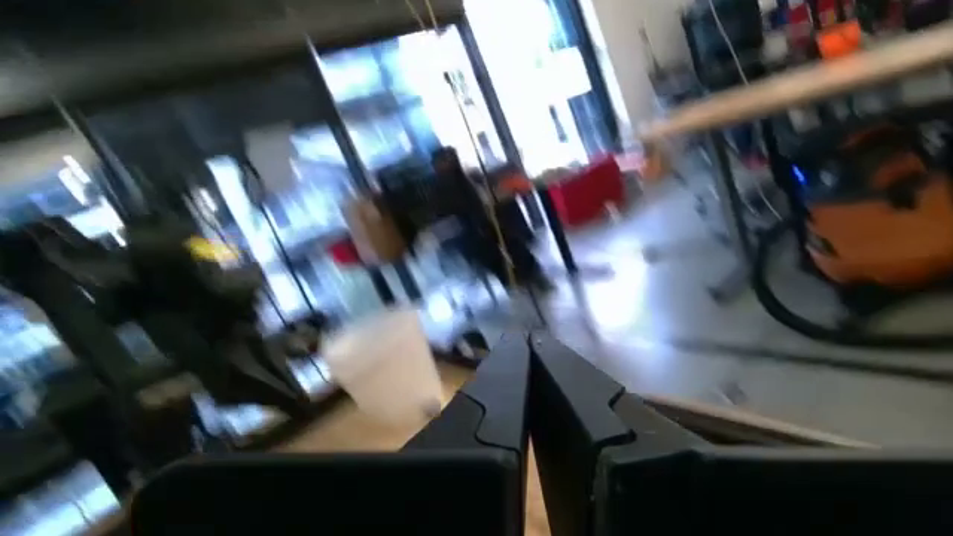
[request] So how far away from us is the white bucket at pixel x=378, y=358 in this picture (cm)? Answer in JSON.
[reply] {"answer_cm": 60.1}
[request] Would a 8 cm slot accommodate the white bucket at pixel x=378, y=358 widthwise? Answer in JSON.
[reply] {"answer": false}
